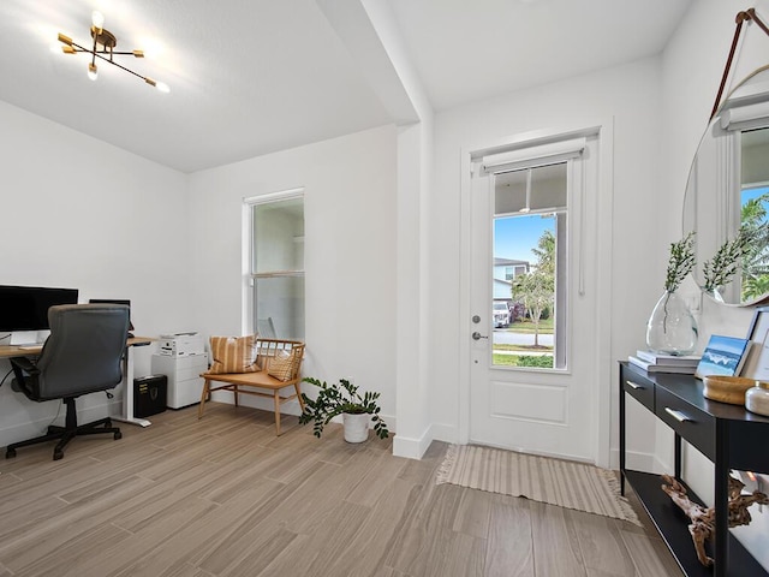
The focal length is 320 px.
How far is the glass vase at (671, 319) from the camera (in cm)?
157.8
